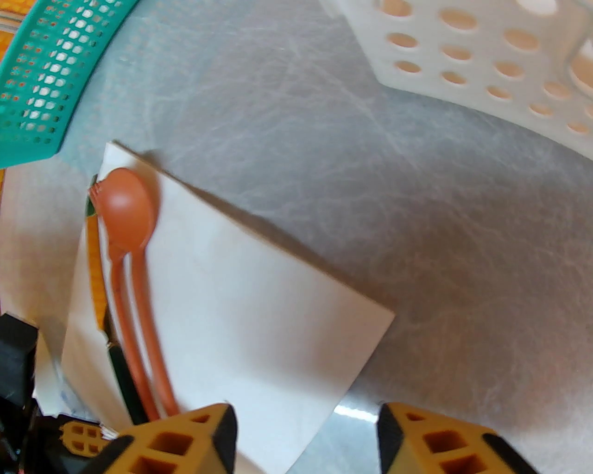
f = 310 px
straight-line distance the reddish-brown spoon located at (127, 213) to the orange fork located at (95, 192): 3.4 cm
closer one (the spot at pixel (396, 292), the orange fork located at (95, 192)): the spot at pixel (396, 292)
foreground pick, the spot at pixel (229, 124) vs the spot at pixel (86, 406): the spot at pixel (229, 124)
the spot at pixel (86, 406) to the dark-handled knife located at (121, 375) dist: 10.9 cm
